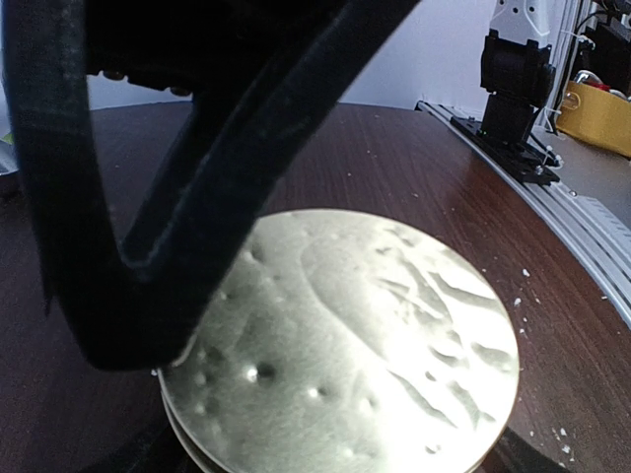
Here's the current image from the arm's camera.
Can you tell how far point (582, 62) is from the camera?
Depth: 0.547 meters.
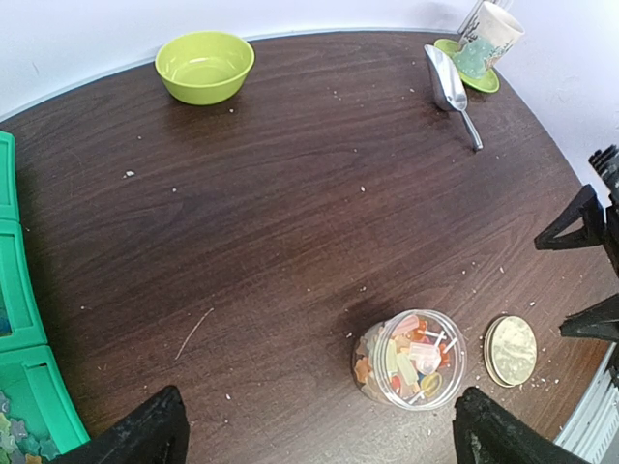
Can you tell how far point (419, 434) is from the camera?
Depth: 0.268 meters.
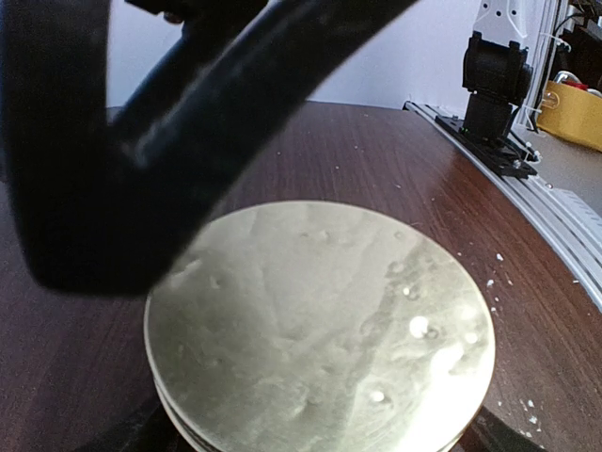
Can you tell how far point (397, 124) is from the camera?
Depth: 0.426 meters.
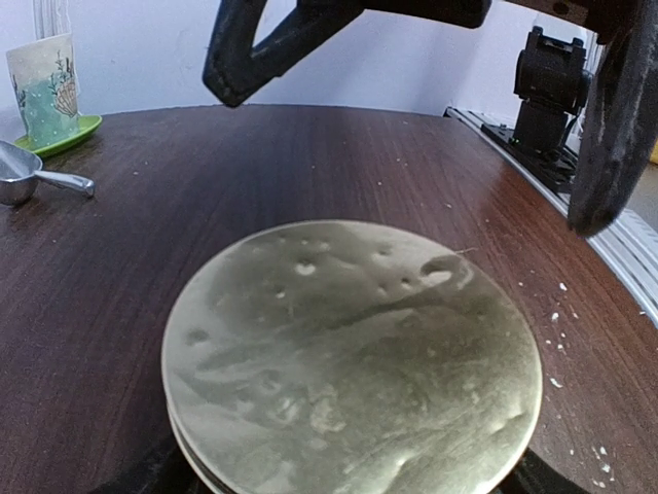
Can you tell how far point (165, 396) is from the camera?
Depth: 0.116 meters.
